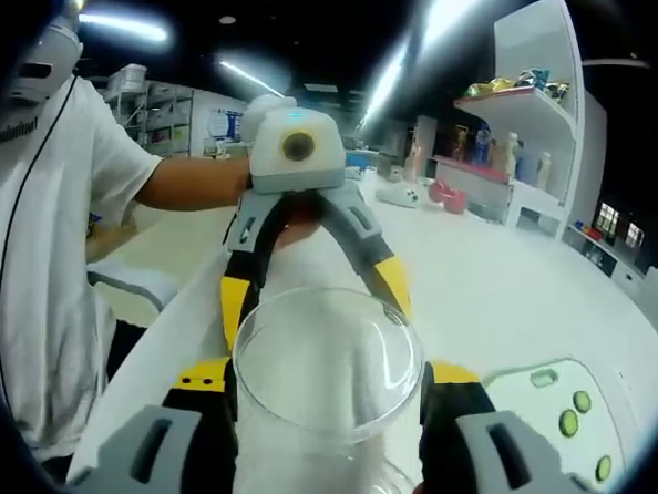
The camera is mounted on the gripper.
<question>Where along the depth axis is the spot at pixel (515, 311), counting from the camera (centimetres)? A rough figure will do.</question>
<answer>23 centimetres</answer>
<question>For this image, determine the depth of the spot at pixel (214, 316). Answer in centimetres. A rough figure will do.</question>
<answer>19 centimetres</answer>
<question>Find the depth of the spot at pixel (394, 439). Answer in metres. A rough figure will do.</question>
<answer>0.11 metres</answer>
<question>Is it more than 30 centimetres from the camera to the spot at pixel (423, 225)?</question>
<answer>Yes</answer>
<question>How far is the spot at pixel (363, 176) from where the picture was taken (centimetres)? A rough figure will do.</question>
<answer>103 centimetres</answer>
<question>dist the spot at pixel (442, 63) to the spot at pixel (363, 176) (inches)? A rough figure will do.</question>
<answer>150 inches</answer>
